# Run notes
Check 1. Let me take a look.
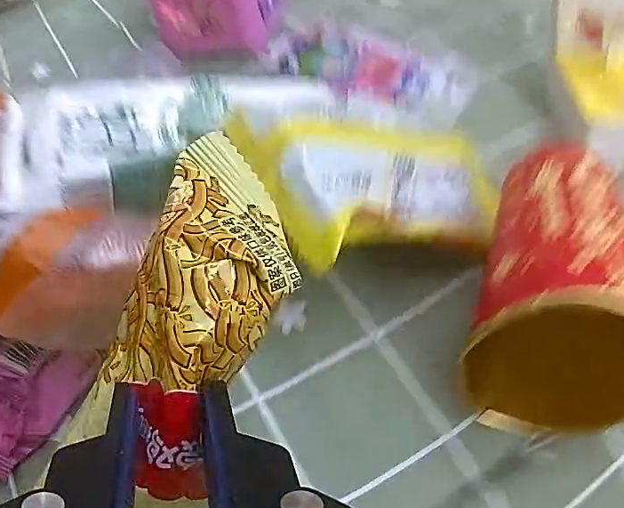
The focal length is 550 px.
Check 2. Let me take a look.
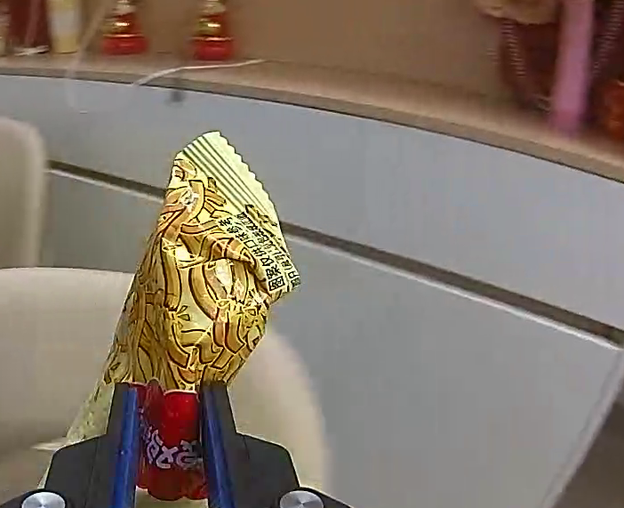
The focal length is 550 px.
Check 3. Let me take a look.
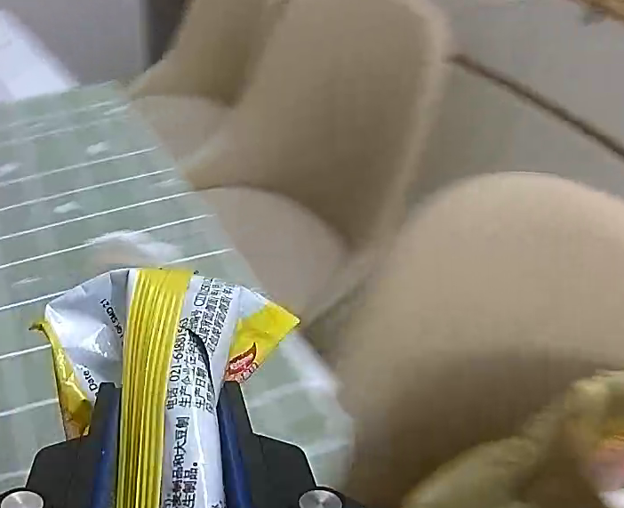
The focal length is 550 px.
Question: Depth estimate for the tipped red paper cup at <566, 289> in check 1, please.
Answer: 5 in

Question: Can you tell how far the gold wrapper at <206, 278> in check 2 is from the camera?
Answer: 5 in

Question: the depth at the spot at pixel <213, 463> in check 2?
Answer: 4 in

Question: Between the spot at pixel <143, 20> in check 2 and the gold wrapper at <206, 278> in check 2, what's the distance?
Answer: 48 in

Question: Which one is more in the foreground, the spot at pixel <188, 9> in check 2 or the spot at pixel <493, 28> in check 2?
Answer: The spot at pixel <493, 28> in check 2

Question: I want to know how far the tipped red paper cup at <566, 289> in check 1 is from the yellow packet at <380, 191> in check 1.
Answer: 3 in

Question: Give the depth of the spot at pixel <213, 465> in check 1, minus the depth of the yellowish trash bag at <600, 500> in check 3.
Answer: -6 in

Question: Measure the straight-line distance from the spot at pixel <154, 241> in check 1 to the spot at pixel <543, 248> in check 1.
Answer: 4 in

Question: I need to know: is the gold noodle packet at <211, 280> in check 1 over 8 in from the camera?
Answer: No

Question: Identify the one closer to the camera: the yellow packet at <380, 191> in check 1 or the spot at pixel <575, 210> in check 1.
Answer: The spot at pixel <575, 210> in check 1

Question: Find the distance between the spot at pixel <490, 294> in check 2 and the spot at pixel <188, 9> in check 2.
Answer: 33 in

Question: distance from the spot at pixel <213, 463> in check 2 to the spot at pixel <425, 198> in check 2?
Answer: 26 in

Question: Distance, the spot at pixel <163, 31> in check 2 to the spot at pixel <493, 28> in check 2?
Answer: 28 in

